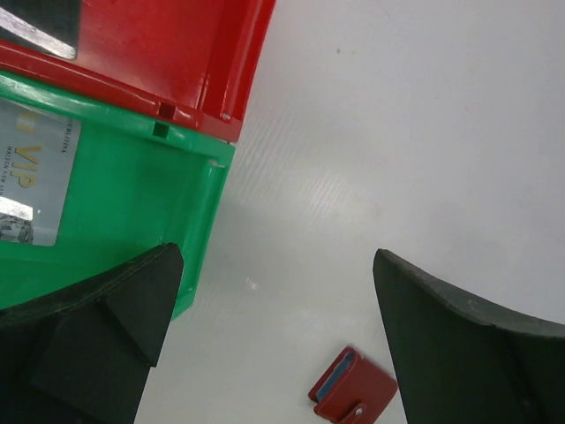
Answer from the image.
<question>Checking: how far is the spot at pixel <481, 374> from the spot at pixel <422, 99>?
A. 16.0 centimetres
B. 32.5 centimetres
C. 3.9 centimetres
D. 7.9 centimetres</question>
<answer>B.</answer>
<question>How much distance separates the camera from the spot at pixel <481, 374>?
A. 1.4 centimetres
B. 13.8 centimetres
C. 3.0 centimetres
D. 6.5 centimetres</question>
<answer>D.</answer>
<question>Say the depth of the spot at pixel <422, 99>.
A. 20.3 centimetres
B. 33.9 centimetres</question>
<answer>B.</answer>
